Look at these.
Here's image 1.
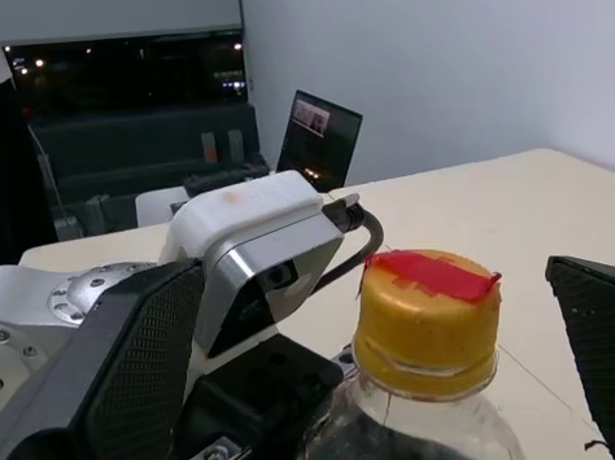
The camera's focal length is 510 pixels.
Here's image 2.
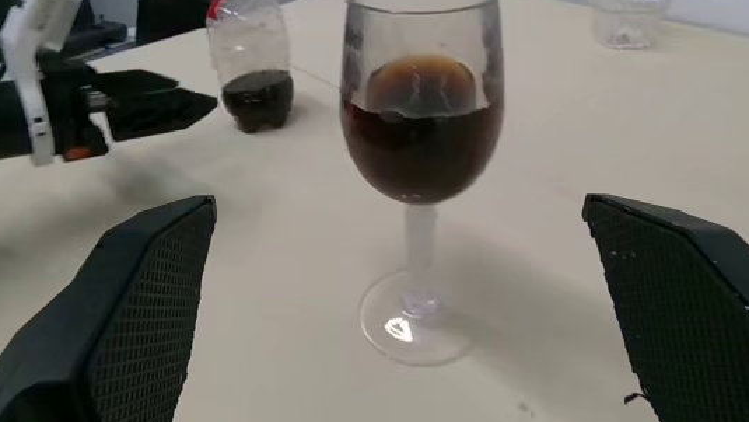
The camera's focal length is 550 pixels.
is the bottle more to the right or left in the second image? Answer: left
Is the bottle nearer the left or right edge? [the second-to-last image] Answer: right
